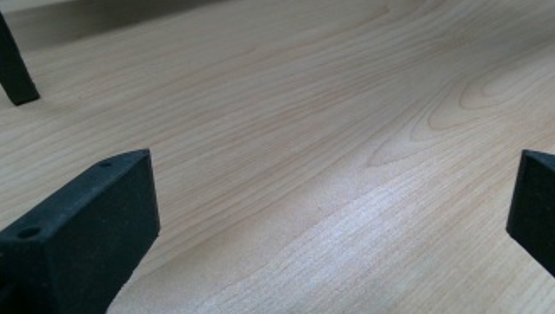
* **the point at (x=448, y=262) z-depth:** 113 mm
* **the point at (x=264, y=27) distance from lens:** 230 mm
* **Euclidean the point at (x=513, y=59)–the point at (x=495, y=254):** 138 mm
